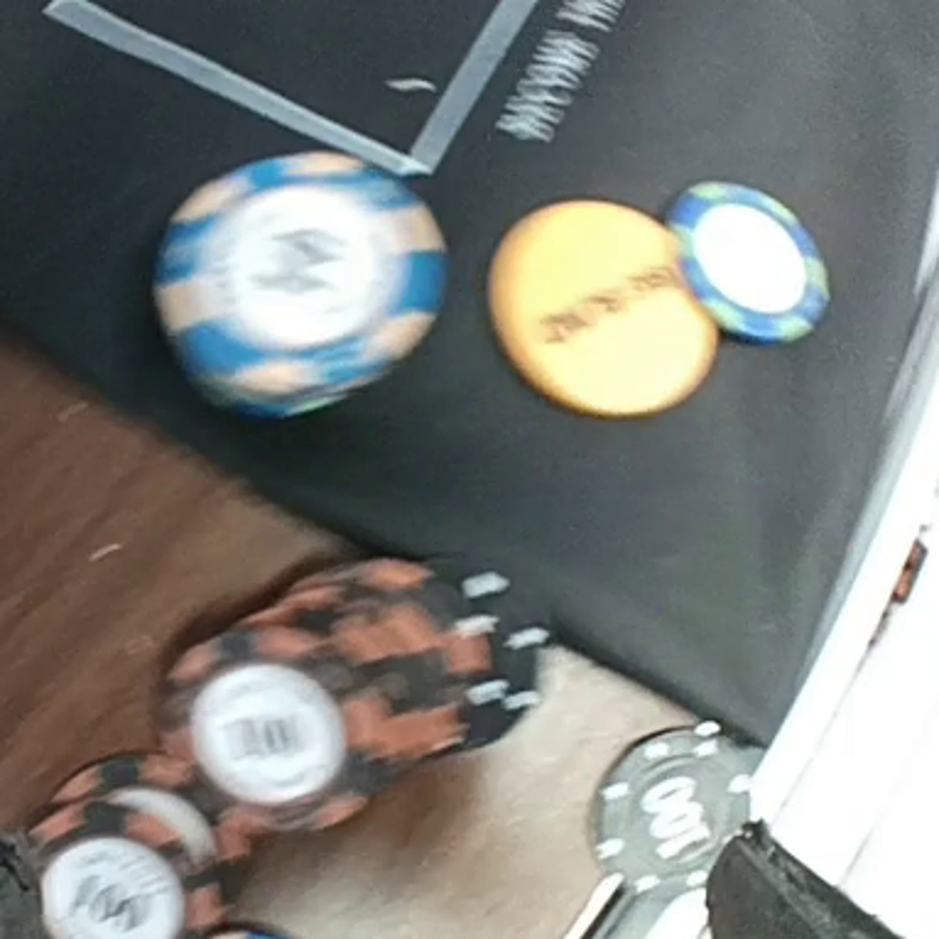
Question: What forward distance along the gripper's pointing direction separates the fingertips from the blue chip at (753, 270)? Report lengths in millimetres. Tell me briefly.
Answer: Something like 112 mm.

Question: Give the two-axis move, ignoring depth, that centers the gripper on the blue chip at (753, 270). Report lengths in millimetres. Tell me briefly.
Answer: 85 mm to the right and 56 mm up, roughly.

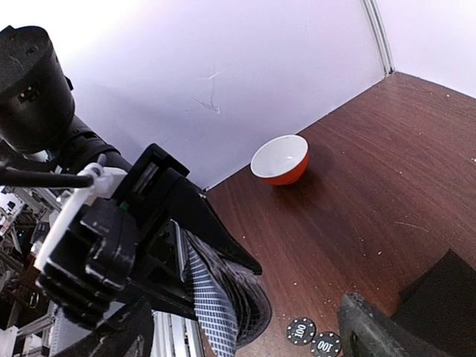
Question: What forward distance along the gripper's pointing direction separates the fingertips from the chip at (301, 330)? Report lengths in millimetres. Tell me briefly.
Answer: Something like 113 mm.

Question: Give the two-axis move, ignoring depth, that centers the gripper on the chip at (301, 330). Report lengths in millimetres. Tell me briefly.
Answer: 75 mm to the right and 203 mm down, roughly.

